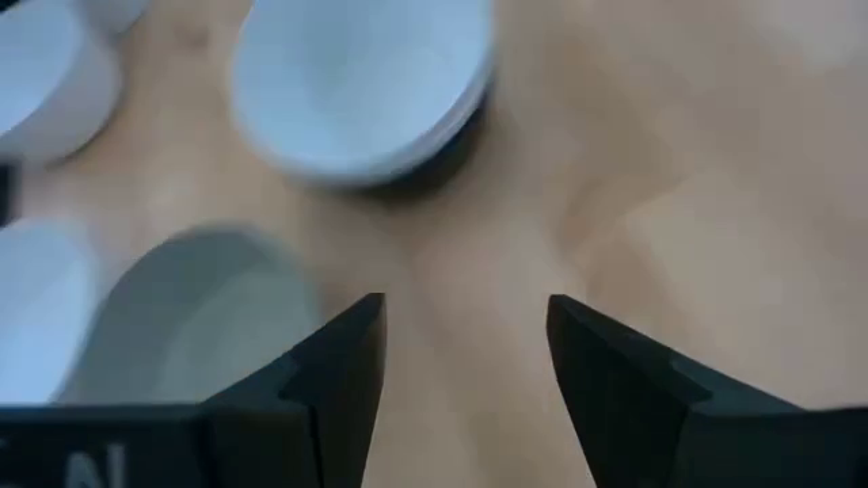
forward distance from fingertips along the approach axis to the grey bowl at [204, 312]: 17.0 centimeters
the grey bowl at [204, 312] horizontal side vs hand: left
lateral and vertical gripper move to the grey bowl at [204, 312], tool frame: 17.2 centimeters left and 9.3 centimeters down
